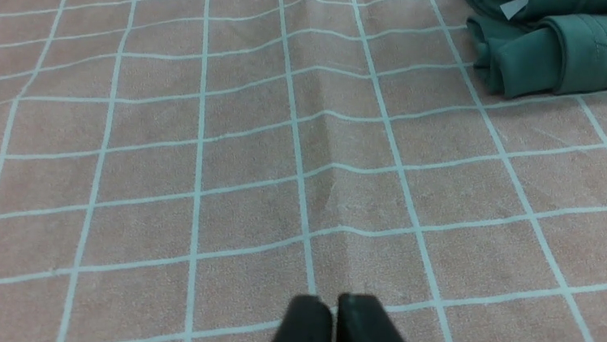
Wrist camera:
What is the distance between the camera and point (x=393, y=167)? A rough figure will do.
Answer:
13 inches
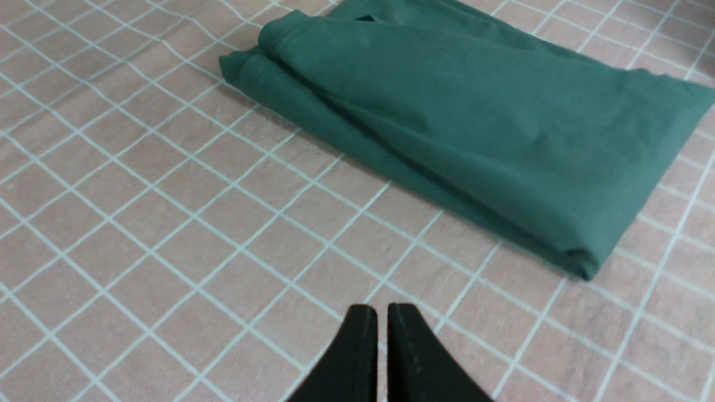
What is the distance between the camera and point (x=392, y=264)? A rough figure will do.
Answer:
14 inches
